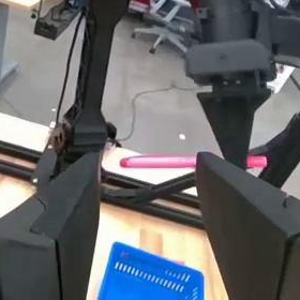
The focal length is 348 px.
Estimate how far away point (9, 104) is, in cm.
232.4
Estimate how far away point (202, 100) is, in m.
0.302
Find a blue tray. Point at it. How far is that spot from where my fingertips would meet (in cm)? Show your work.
Where the fingertips would meet: pixel (151, 170), depth ~ 11.0 cm
Blue tray: pixel (153, 274), depth ~ 55.7 cm
Ahead = object depth - fingertip depth = 55.7 - 11.0 = 44.7 cm
Right of the fingertips ~ 4.5 cm
Down from the fingertips ~ 24.6 cm
Total distance = sqrt(ahead**2 + right**2 + down**2) = sqrt(44.7**2 + 4.5**2 + 24.6**2) = 51.2 cm
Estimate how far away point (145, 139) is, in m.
2.468
